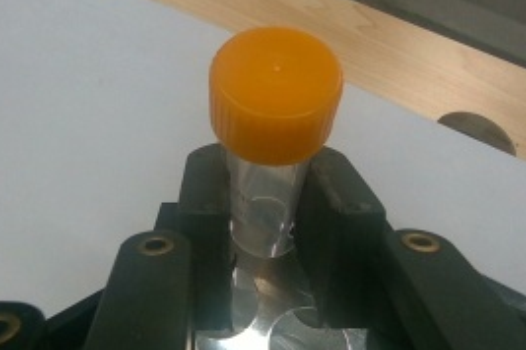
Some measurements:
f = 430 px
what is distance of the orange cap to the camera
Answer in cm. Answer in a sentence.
Its depth is about 6.0 centimeters.

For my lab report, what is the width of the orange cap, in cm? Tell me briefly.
Somewhere near 1.8 centimeters.

